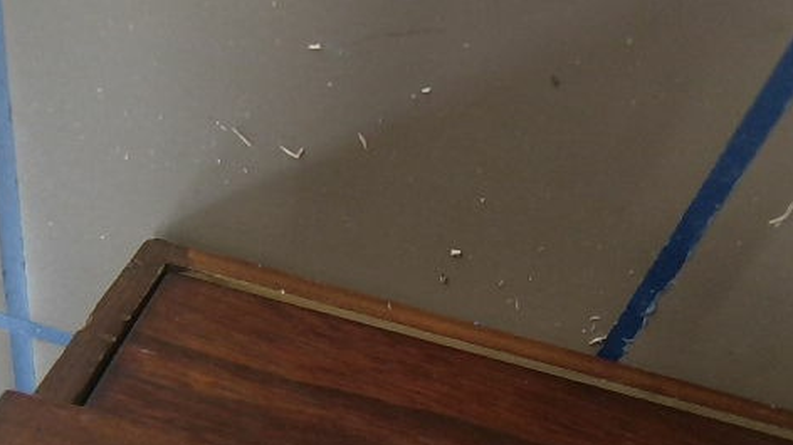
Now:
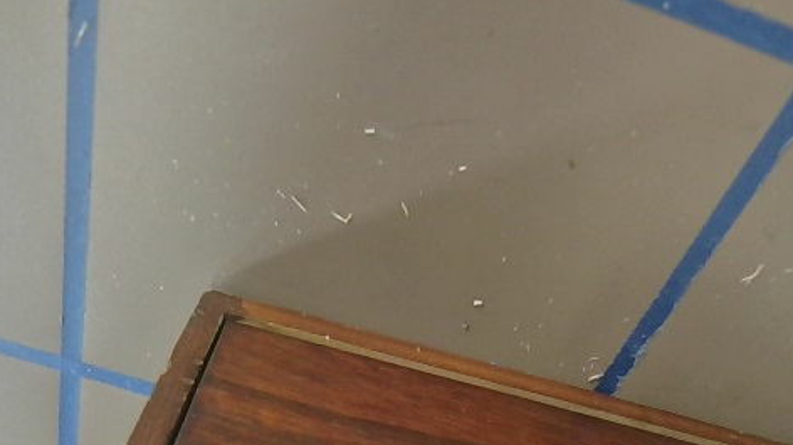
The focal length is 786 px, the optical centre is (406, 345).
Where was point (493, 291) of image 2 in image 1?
[472, 238]
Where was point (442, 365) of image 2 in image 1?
[416, 325]
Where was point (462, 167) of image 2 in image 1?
[426, 88]
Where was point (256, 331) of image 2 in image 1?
[201, 284]
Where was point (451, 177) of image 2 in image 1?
[414, 100]
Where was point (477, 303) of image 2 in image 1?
[455, 252]
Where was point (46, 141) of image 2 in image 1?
out of view
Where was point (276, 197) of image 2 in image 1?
[215, 128]
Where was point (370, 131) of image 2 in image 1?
[315, 47]
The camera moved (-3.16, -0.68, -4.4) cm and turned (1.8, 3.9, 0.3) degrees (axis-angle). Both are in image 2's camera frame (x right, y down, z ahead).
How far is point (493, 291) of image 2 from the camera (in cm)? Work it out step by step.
In image 1: (472, 238)
Lens distortion: small
Corrected for the turn = (472, 238) rotated by (-1.8, -3.9, -0.3) degrees = (418, 263)
Parallax in x = 418 − 493 = -75 px
Pixels from centre = 418 − 406 = 12 px
Depth = (focal length × move right − pixels from centre × move ahead) ÷ parallax = (786 × (-3.16) − 12 × (-4.4)) ÷ (-75) = (-2483.76 − (-52.8)) ÷ (-75) = -2430.96 ÷ (-75) = 32.4 cm
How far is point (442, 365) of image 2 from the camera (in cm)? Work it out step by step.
In image 1: (416, 325)
Lens distortion: small
Corrected for the turn = (416, 325) rotated by (-1.8, -3.9, -0.3) degrees = (362, 350)
Parallax in x = 362 − 442 = -80 px
Pixels from centre = 362 − 406 = -44 px
Depth = (focal length × move right − pixels from centre × move ahead) ÷ parallax = (786 × (-3.16) − (-44) × (-4.4)) ÷ (-80) = (-2483.76 − 193.6) ÷ (-80) = -2677.36 ÷ (-80) = 33.5 cm
